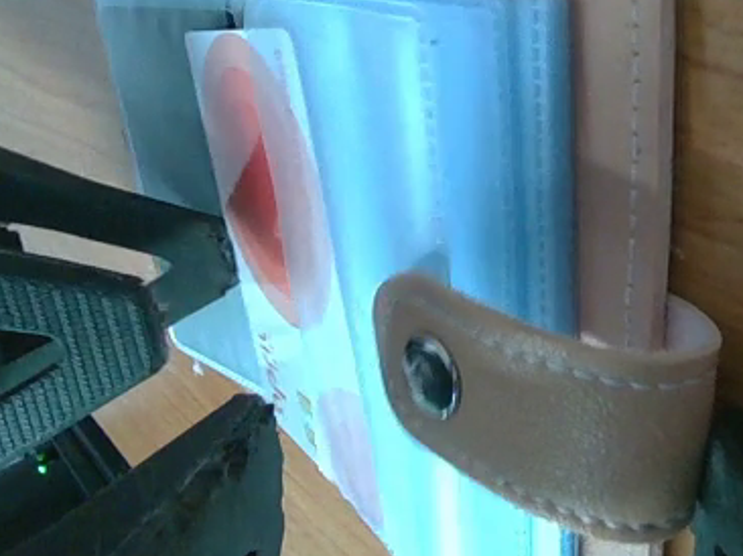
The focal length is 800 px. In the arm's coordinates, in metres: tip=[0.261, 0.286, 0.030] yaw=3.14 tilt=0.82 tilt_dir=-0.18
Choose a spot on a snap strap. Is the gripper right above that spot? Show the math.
Snap strap: pixel (547, 400)
Where the gripper would land: (496, 435)
Gap right in the picture ≈ 0.014 m
Gap up in the picture ≈ 0.016 m
Picture right, in the arm's axes = (cos(yaw), sin(yaw)) = (cos(3.14), sin(3.14)) = (-1.000, 0.002)
Picture up, in the arm's axes = (-sin(yaw), cos(yaw)) = (-0.002, -1.000)
Move = gap right × picture right + gap up × picture up = 0.014 × (-1.000, 0.002) + 0.016 × (-0.002, -1.000) = (-0.014, -0.016) m
New position = tip + move = (0.261, 0.286) + (-0.014, -0.016) = (0.247, 0.270) m
Distance to move = √((-0.014)² + (-0.016)²) = 0.021 m
Lined up (within 0.02 m)? 0.021 ≥ 0.02, so no
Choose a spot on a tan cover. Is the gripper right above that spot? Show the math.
Tan cover: pixel (618, 149)
Where the gripper would land: (496, 435)
Gap right in the picture ≈ 0.007 m
Gap up in the picture ≈ 0.035 m
Picture right, in the arm's axes = (cos(yaw), sin(yaw)) = (cos(3.14), sin(3.14)) = (-1.000, 0.002)
Picture up, in the arm's axes = (-sin(yaw), cos(yaw)) = (-0.002, -1.000)
Move = gap right × picture right + gap up × picture up = 0.007 × (-1.000, 0.002) + 0.035 × (-0.002, -1.000) = (-0.007, -0.035) m
New position = tip + move = (0.261, 0.286) + (-0.007, -0.035) = (0.254, 0.251) m
Distance to move = √((-0.007)² + (-0.035)²) = 0.036 m
Lined up (within 0.02 m)? 0.036 ≥ 0.02, so no
